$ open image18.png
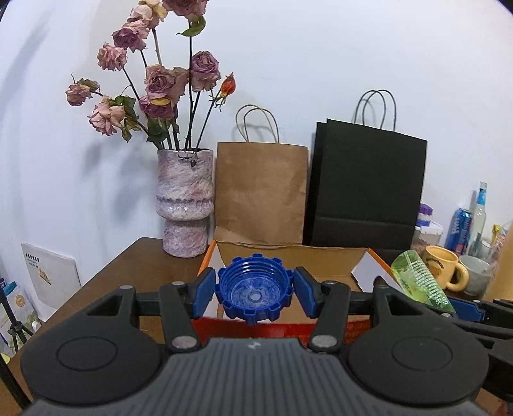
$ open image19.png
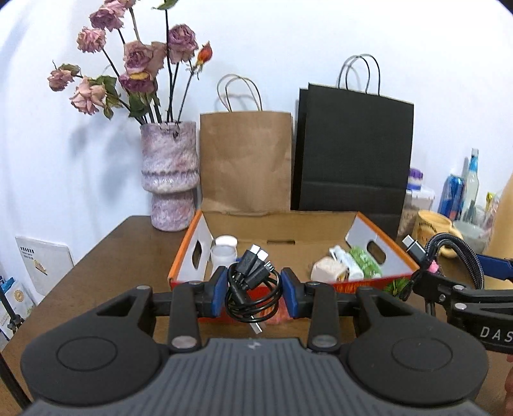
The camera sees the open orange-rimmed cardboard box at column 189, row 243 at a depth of 34.9 centimeters.
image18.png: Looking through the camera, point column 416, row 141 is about 42.9 centimeters away.
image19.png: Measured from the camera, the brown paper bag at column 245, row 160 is 51.6 centimeters away.
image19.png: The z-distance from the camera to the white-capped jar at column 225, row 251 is 41.6 centimeters.
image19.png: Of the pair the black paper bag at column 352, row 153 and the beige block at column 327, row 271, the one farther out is the black paper bag.
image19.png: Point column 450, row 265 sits 39.8 centimeters from the camera.
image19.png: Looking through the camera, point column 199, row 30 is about 45.7 centimeters away.
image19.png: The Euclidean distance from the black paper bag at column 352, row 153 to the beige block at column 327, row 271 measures 25.8 centimeters.
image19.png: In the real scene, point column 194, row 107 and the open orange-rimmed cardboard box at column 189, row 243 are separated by 36.4 centimeters, point to point.
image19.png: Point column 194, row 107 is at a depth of 53.6 centimeters.
